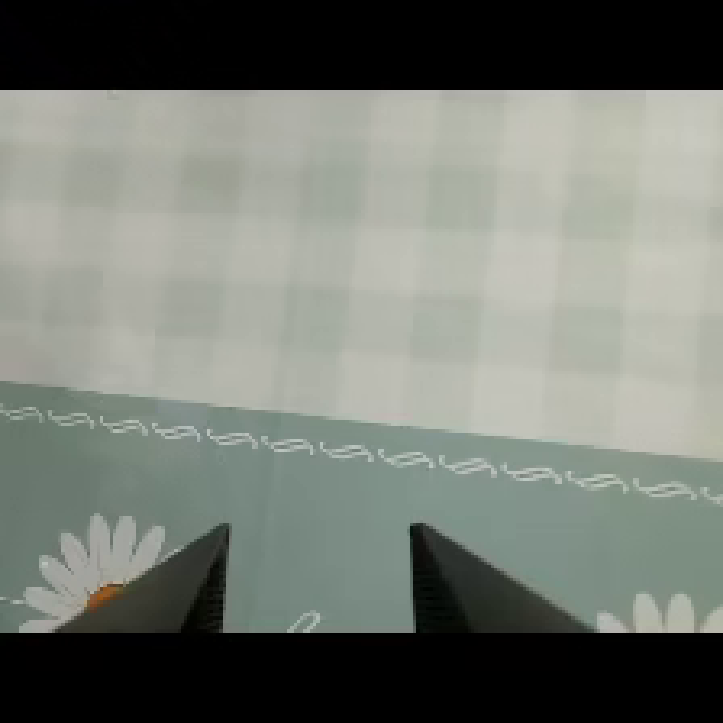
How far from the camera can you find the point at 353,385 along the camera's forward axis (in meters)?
0.43

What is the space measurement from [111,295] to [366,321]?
0.17 m

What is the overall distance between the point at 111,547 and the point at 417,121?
31.6 cm

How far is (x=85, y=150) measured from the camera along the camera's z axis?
1.603 feet

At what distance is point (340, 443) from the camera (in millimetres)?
430

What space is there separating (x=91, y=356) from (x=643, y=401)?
0.33 metres

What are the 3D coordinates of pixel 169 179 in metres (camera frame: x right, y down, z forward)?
(-0.093, -0.143, 0.475)

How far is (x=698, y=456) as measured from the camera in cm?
39.0

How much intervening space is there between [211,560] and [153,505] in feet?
0.95

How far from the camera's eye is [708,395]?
0.39 metres

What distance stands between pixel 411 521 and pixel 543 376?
110 mm

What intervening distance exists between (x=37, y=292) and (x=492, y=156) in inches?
11.72

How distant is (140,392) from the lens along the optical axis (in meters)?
0.46

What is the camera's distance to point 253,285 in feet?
1.49

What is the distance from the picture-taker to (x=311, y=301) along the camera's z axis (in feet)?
1.46

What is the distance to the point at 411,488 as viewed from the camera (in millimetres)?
418

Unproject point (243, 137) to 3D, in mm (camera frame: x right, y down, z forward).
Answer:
(-44, -167, 467)

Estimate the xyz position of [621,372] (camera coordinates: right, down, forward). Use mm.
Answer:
(168, -16, 405)
